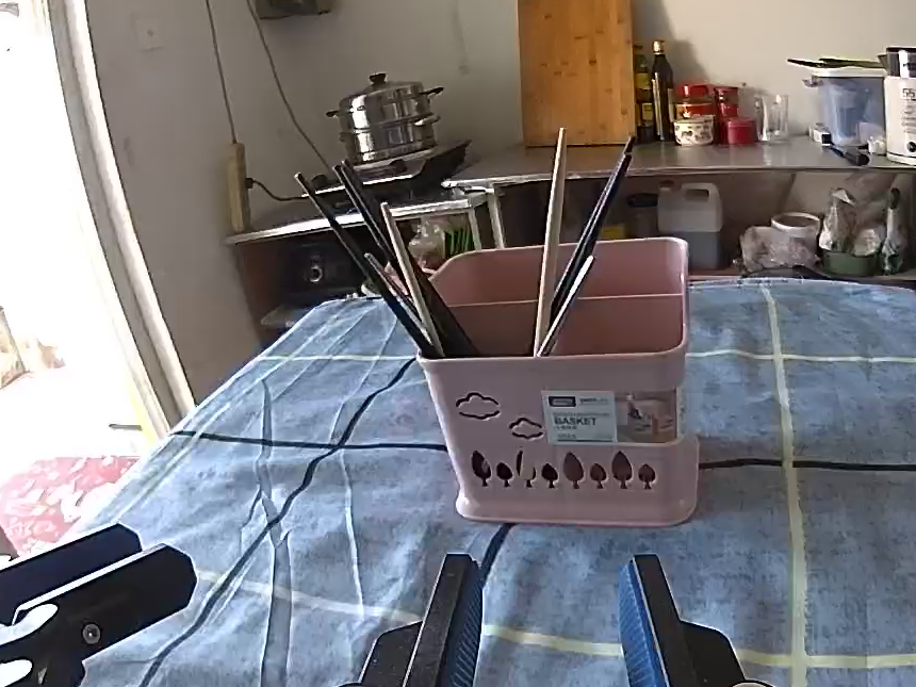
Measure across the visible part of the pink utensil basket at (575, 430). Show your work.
Physical size ≈ 13.9 cm
Edges: (432, 395), (684, 380)
Size in the image = √((684 - 432)² + (395 - 380)²) = 252 px
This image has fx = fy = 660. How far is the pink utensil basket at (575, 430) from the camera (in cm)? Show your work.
Depth = focal length · physical size / size in the image = 660 · 13.9 / 252 = 36.4 cm
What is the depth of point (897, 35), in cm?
129.5
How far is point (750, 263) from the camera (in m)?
1.567
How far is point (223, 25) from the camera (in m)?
1.373
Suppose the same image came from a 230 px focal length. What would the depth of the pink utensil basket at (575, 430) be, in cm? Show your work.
Depth = focal length · physical size / size in the image = 230 · 13.9 / 252 = 12.7 cm
